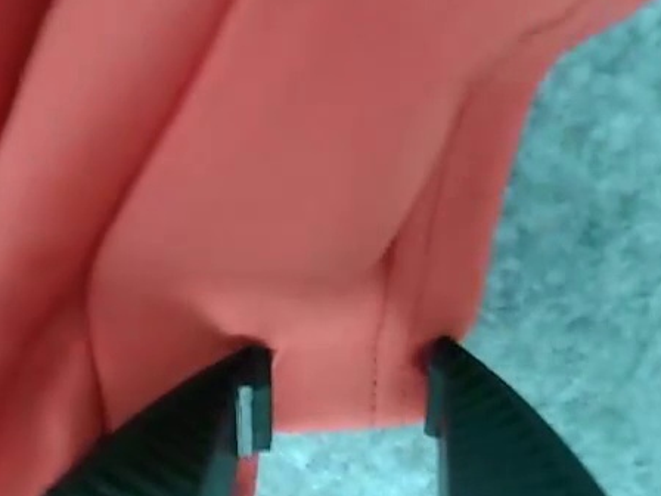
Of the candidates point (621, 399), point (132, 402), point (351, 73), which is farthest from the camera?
point (621, 399)

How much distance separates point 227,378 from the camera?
0.112 meters

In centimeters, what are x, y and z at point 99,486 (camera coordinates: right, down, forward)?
(-3.2, 3.3, 9.0)

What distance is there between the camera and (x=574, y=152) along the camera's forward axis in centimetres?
11.2

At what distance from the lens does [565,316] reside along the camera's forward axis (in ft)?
0.427

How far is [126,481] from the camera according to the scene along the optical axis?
9.1 centimetres

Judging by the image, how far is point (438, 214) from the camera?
111 mm

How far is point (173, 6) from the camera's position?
90 mm

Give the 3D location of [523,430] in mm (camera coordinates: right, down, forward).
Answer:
(29, 27, 101)

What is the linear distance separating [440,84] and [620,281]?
0.183ft

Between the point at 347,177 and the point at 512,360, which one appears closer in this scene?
the point at 347,177

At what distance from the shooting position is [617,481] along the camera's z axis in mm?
159

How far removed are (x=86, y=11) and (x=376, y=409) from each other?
86 mm

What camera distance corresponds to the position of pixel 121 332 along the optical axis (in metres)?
0.115

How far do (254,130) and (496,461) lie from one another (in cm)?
5.9

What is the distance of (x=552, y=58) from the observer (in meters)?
0.102

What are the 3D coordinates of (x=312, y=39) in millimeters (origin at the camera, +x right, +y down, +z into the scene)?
(-3, -30, 96)

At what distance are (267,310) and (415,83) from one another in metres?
0.046

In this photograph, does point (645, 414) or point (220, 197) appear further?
point (645, 414)

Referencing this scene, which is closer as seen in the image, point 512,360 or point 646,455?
point 512,360

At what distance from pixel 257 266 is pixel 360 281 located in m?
0.018

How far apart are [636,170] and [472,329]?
40 millimetres

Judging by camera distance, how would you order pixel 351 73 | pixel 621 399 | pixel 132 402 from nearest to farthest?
pixel 351 73
pixel 132 402
pixel 621 399
